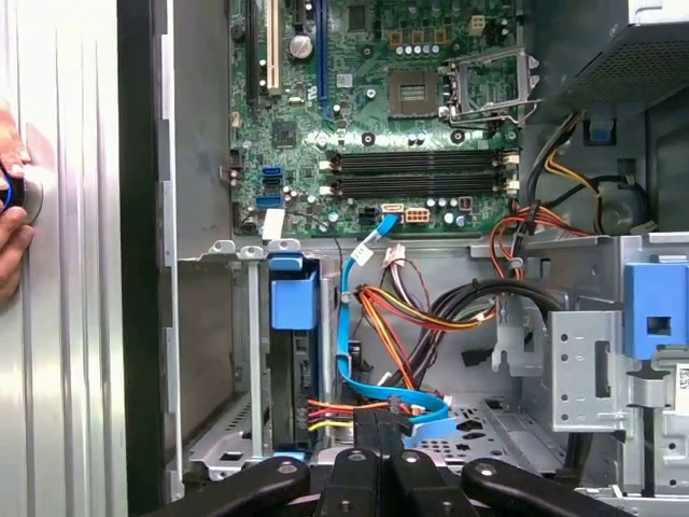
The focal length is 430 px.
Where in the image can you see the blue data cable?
[345, 321]

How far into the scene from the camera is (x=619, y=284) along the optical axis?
211mm

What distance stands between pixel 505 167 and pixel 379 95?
12.2 cm

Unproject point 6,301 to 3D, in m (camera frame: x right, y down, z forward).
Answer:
(-0.324, 0.035, 0.404)

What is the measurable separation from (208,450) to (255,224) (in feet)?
0.612

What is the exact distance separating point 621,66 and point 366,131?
0.185m

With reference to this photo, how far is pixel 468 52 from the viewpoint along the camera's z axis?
1.168 ft

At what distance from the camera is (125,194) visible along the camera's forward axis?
217 mm

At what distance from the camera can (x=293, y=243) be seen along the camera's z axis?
22.5 cm

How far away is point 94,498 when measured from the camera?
0.409 meters

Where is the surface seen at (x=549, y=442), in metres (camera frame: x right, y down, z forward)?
(0.143, 0.124, 0.293)

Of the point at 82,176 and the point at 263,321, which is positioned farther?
the point at 82,176

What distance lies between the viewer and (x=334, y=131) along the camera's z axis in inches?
14.43

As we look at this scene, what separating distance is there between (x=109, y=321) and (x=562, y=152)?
0.440 metres

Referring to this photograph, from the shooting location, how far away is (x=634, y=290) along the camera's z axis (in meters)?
0.200

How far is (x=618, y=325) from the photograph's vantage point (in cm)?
20.9

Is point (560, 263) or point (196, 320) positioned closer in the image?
point (560, 263)

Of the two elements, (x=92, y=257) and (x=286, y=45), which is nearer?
(x=286, y=45)
